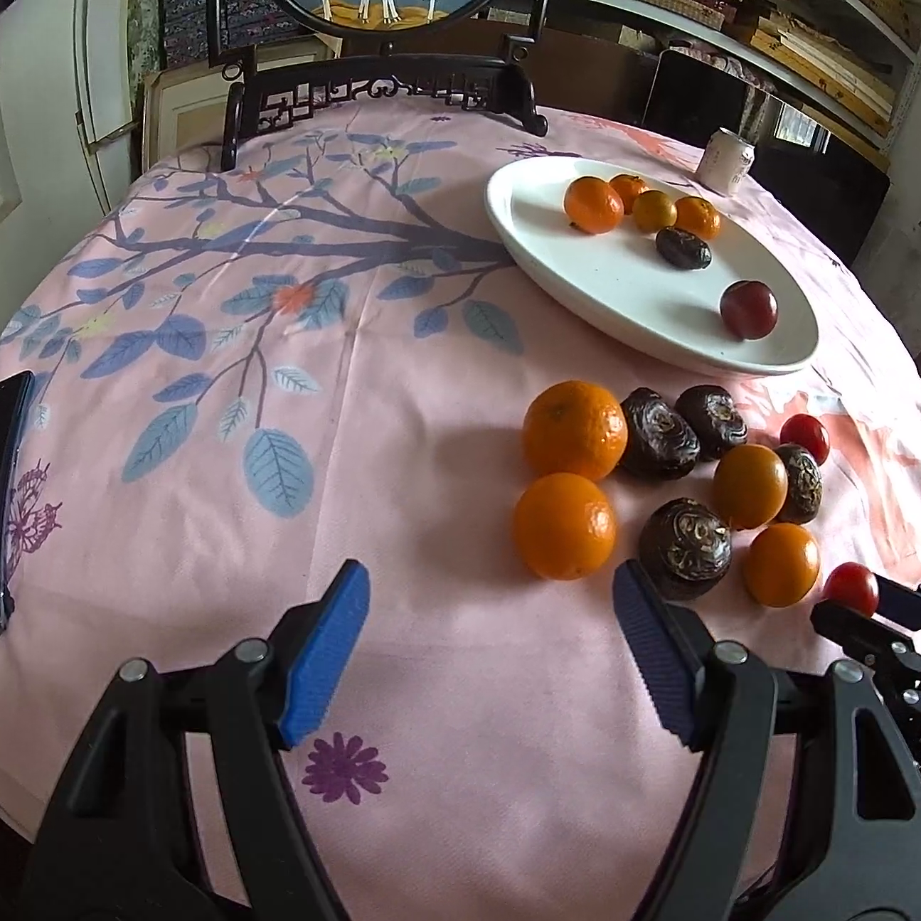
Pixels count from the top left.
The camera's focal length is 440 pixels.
(1) Sweeping your eyes across this photo in one direction, from which side, right or left, should you start so that the orange at x=562, y=521 is seen before the red tomato at x=807, y=432?
Solution: left
(2) Which way do you tap the orange at x=562, y=521, left or right in this view, to open the gap between it and the red tomato at x=807, y=432?
Solution: left
